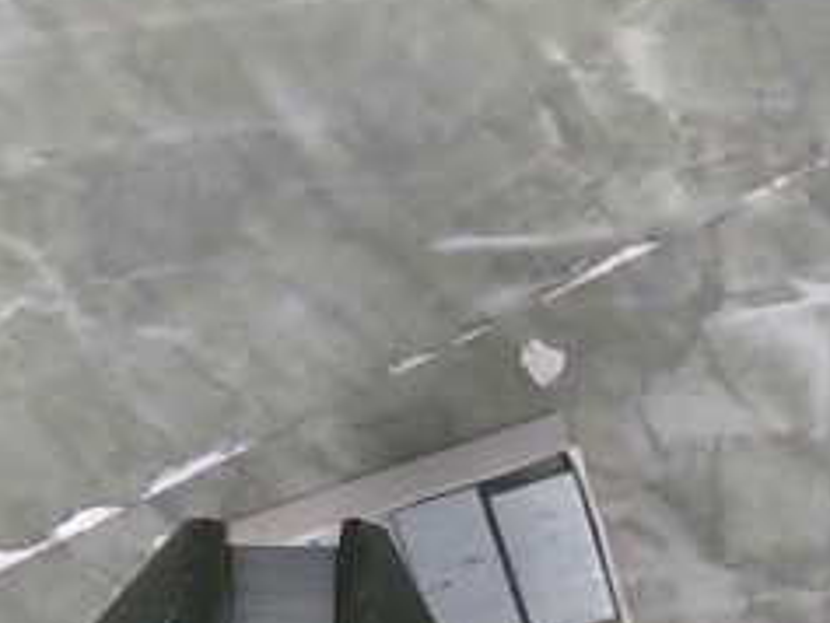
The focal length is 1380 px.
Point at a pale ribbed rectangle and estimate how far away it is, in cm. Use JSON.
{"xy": [541, 519], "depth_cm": 19.1}
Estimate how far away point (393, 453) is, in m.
0.200
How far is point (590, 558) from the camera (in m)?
0.198
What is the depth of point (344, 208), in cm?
18.7
